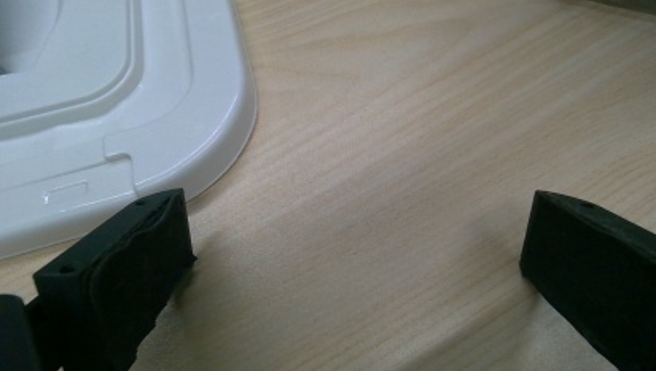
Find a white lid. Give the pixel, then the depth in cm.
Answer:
[185, 91], 11.0 cm

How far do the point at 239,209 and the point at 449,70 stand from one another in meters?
0.092

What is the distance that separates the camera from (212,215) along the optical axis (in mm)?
104

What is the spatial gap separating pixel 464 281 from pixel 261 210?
0.062 metres

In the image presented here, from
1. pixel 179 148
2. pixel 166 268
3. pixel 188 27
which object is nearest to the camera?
pixel 166 268

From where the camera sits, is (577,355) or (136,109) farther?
(136,109)

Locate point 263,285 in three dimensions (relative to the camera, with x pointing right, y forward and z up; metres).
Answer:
(-0.018, 0.095, -0.028)

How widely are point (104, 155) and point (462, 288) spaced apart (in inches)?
4.29

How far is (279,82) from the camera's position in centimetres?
12.8

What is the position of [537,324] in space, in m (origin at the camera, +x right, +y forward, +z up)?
(0.056, 0.091, -0.037)

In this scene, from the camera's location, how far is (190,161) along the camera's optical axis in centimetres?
9.9

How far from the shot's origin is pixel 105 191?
9.5 cm

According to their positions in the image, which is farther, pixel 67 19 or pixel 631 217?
pixel 67 19

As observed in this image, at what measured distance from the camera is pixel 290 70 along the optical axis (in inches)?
5.12

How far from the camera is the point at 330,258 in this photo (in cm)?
9.9

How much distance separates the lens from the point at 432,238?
102 millimetres

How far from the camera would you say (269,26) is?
141 millimetres

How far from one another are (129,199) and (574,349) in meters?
0.125
